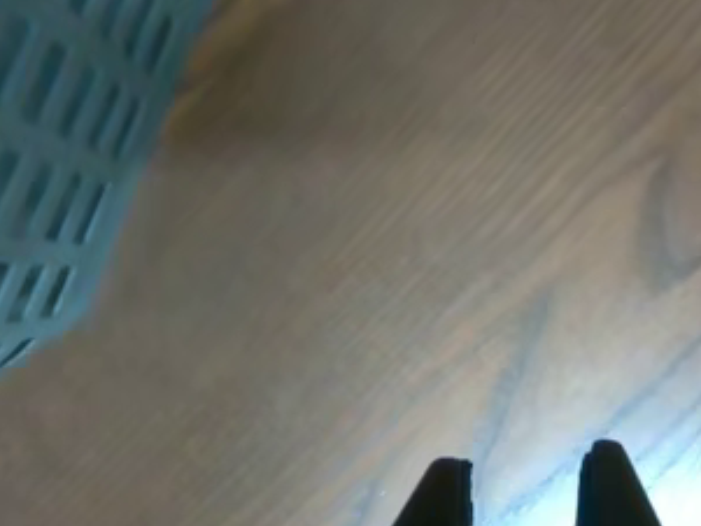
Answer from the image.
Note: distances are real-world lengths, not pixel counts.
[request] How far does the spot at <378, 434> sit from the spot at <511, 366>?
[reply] 6.6 centimetres
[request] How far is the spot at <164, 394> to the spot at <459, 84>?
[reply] 19.4 centimetres
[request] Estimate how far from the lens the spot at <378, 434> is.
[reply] 34.2 centimetres
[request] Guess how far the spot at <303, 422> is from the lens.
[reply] 34.8 centimetres
